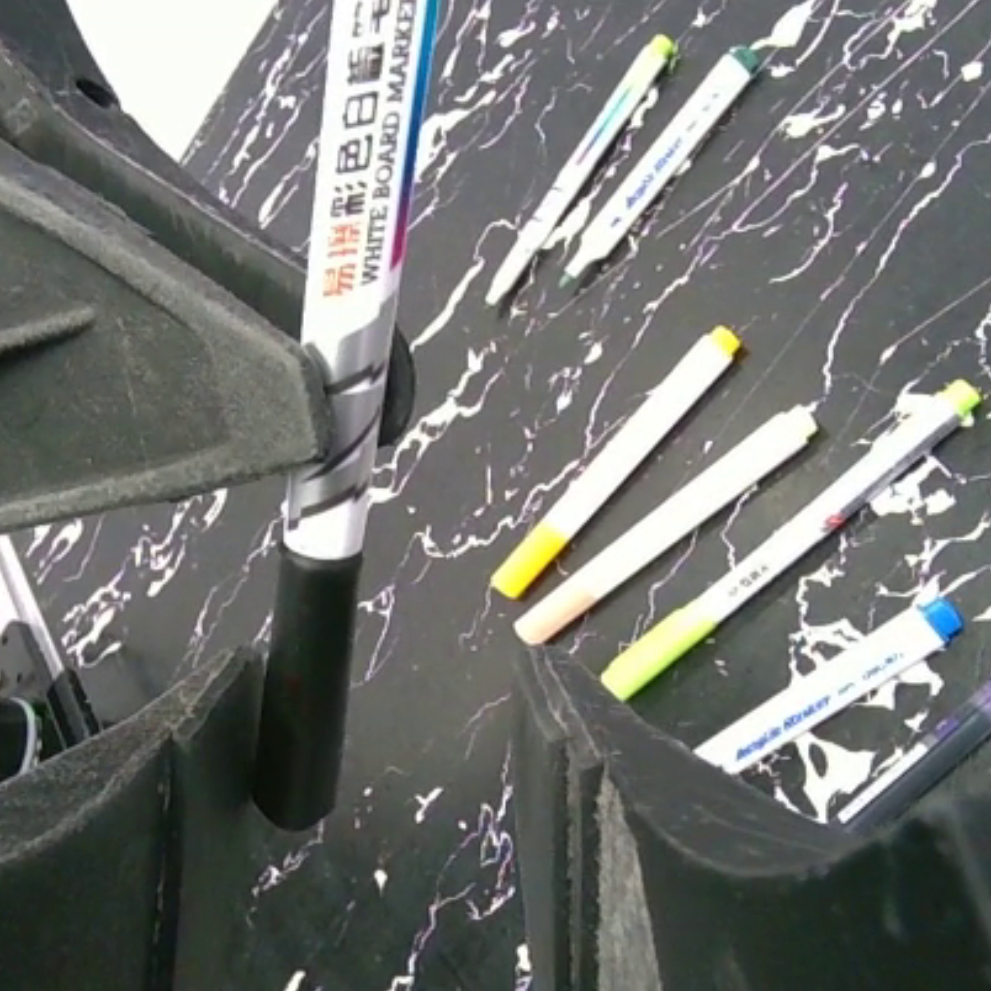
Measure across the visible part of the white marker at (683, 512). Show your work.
Physical size ≈ 12.2 cm
Opposite edges: (521, 635), (812, 415)
Size in pixels = √((812 - 521)² + (635 - 415)²) = 365 px
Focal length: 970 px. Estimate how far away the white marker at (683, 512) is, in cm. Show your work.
Depth = focal length · physical size / size in pixels = 970 · 12.2 / 365 = 32.4 cm
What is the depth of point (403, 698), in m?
0.388
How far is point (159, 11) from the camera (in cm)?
64.6
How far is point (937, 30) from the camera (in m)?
0.325
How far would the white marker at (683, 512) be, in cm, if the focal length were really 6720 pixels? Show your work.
Depth = focal length · physical size / size in pixels = 6720 · 12.2 / 365 = 224.6 cm
